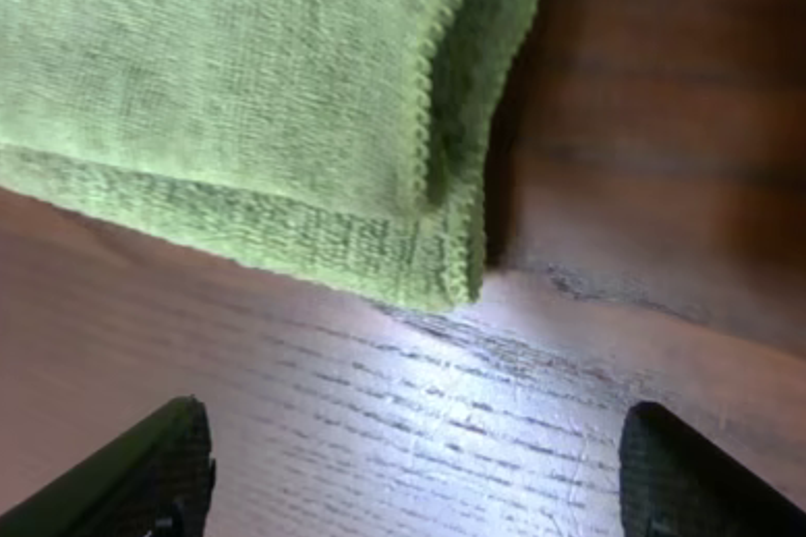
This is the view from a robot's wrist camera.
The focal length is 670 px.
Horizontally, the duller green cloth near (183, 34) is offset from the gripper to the left.
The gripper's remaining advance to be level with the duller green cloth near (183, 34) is 2.3 in.
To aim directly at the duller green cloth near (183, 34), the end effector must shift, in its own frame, up.
